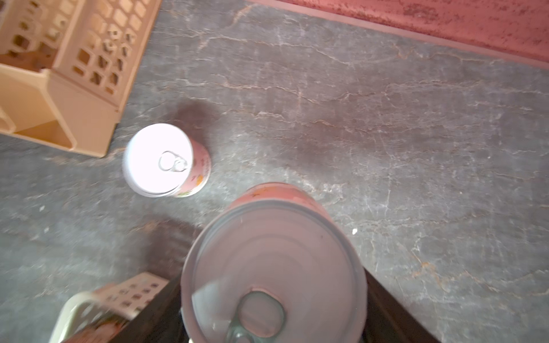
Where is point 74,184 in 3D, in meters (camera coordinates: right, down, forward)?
(-0.276, 0.022, 0.270)

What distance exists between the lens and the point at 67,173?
273mm

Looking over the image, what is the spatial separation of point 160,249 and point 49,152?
21.4 cm

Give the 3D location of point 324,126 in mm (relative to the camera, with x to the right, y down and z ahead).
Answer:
(77, -55, 273)

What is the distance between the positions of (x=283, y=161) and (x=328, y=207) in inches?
3.31

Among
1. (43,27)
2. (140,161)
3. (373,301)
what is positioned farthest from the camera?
(43,27)

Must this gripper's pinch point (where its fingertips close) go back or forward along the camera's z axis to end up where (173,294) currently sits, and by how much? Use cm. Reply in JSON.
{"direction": "back", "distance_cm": 2.1}

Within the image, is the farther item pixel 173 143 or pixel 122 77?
pixel 122 77

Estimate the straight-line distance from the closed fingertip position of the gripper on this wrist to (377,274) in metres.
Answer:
0.216

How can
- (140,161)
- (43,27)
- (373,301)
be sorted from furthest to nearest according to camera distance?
(43,27)
(140,161)
(373,301)

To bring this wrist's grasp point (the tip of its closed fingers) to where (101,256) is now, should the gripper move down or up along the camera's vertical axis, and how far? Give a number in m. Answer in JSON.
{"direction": "down", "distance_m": 0.059}

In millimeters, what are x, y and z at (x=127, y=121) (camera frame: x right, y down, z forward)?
(-210, -63, 282)

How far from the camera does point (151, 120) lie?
28.1 cm

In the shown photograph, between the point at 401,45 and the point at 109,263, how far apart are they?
50.3cm

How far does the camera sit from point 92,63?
0.229 meters

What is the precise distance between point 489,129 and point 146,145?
17.52 inches

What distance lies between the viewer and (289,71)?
287 mm

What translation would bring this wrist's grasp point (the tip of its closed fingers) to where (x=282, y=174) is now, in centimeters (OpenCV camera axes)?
(1.5, -4.3, 17.0)

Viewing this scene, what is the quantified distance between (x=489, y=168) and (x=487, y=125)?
5.6 centimetres

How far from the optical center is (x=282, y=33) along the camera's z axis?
29.6 cm

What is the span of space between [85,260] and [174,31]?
332 millimetres

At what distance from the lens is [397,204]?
0.840 feet

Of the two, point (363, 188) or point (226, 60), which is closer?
point (363, 188)

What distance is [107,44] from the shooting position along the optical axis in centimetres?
24.2

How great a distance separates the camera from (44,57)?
0.811ft

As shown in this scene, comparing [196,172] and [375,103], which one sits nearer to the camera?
[196,172]

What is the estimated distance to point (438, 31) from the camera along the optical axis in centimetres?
30.3
